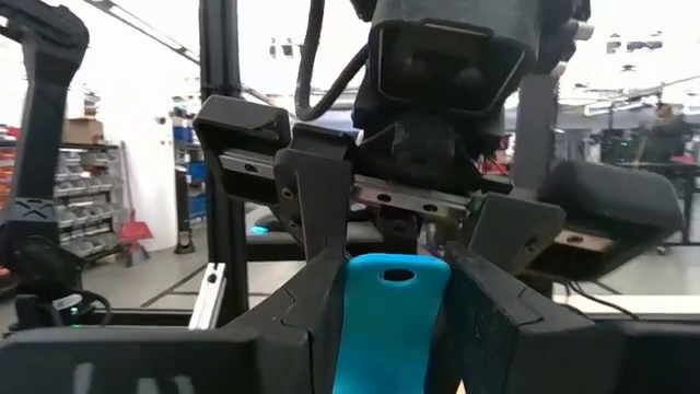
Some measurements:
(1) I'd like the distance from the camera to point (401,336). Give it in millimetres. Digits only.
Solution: 94
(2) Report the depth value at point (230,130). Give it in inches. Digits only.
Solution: 5.9
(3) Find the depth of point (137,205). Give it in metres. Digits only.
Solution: 3.478
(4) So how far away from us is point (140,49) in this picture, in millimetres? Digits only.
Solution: 3349
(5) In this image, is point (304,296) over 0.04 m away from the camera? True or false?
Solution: True
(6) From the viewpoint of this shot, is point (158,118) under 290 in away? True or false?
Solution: True
